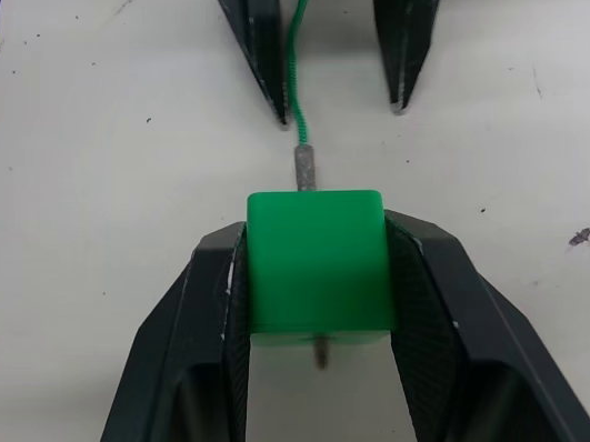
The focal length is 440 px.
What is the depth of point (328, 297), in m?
0.080
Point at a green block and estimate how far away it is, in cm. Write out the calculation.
Pixel: (317, 243)
Edges: (318, 192), (323, 334)
Span in the image = √((323 - 318)² + (334 - 192)²) = 142 px
True span ≈ 2.7 cm
Depth = focal length × true span / span in the image = 440 × 2.7 / 142 = 8.4 cm
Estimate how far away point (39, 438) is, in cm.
9.7
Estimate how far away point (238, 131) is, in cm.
12.5
